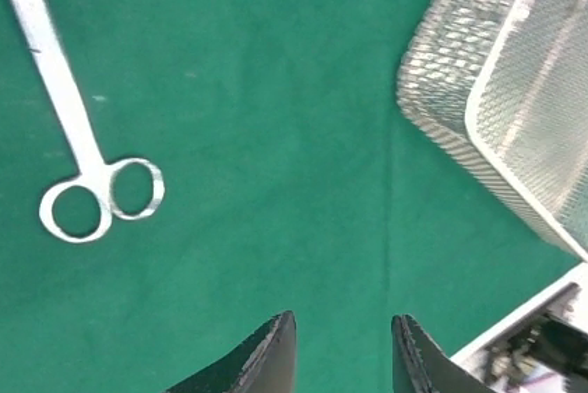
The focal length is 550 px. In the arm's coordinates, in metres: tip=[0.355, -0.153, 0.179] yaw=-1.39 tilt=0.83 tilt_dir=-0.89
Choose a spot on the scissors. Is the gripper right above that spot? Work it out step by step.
Scissors: pixel (53, 59)
Spot straight below the gripper: (113, 169)
Error right in the picture ≈ -0.013 m
Error up in the picture ≈ 0.050 m
Picture right, in the arm's axes = (cos(yaw), sin(yaw)) = (cos(-1.39), sin(-1.39)) = (0.180, -0.984)
Picture up, in the arm's axes = (-sin(yaw), cos(yaw)) = (0.984, 0.180)
Move = error right × picture right + error up × picture up = -0.013 × (0.180, -0.984) + 0.050 × (0.984, 0.180) = (0.047, 0.022) m
Target = tip + move = (0.355, -0.153) + (0.047, 0.022) = (0.402, -0.131) m
Length of the move = √(0.047² + 0.022²) = 0.052 m
Lined up (within 0.02 m)? 0.052 ≥ 0.02, so no
